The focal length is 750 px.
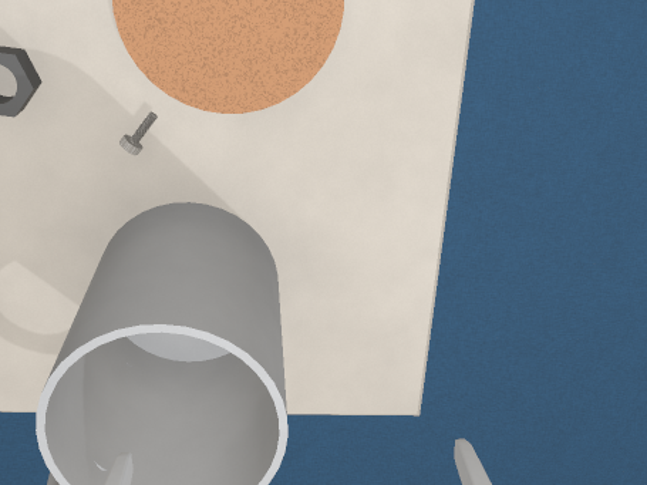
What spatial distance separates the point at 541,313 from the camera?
1485mm

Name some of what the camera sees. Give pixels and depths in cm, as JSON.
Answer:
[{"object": "mug", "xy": [171, 381], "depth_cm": 34.8}, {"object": "bolt", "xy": [137, 137], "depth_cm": 31.5}]

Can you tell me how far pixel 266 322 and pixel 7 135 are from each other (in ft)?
0.468

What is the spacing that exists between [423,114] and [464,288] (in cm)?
114.9

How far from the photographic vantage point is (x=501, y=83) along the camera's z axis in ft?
4.229

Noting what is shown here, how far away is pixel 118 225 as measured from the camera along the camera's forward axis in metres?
0.338

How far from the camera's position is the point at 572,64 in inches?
50.66

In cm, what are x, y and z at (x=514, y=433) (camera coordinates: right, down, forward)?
(39.8, 39.8, 159.9)

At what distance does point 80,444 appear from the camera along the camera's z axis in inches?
10.93

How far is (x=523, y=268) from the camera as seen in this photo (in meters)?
1.440

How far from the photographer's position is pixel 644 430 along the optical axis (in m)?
1.624

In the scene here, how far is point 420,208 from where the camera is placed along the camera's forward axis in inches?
13.67

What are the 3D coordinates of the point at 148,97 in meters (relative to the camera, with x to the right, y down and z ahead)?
(-0.075, -0.062, 0.315)
